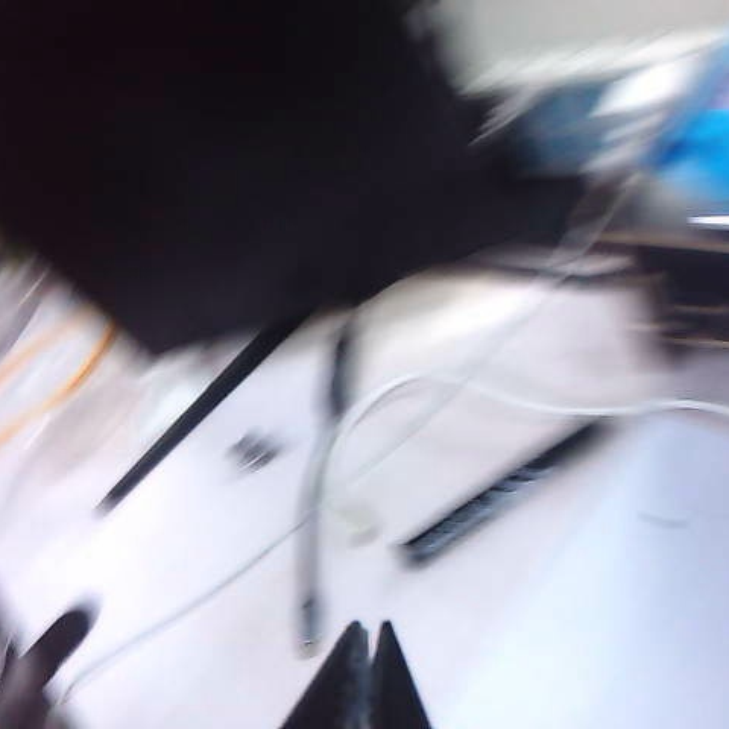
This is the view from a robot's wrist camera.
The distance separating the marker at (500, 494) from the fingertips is 309 millimetres.
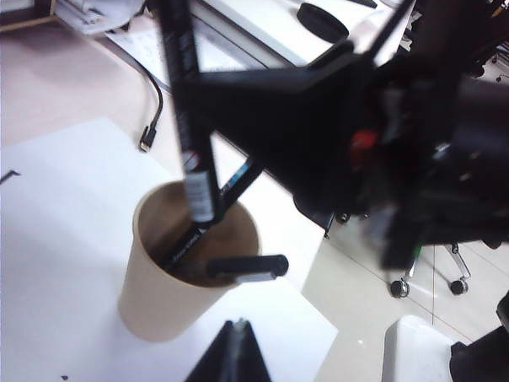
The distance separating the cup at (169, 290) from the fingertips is 112 millimetres.
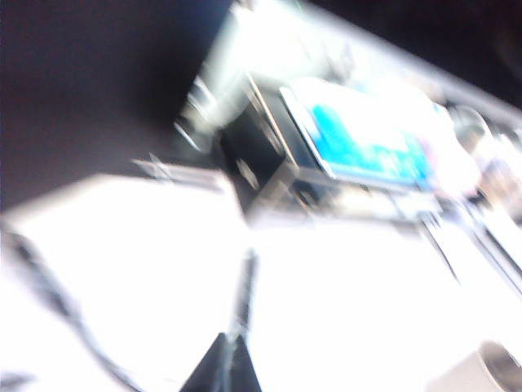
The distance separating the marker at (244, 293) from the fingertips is 323 millimetres.
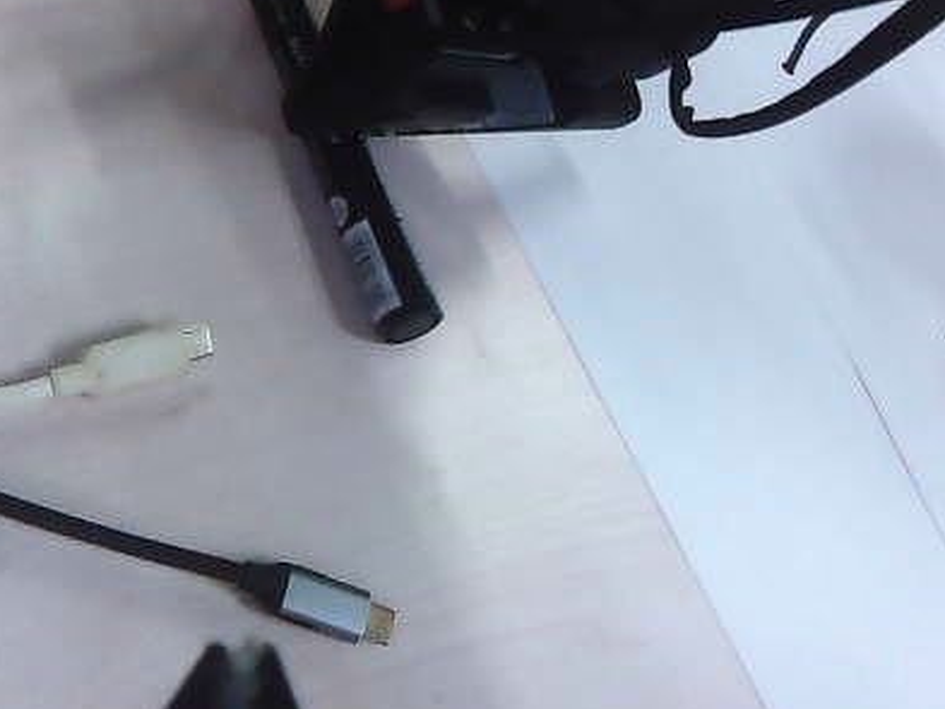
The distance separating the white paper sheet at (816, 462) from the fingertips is 258 millimetres.
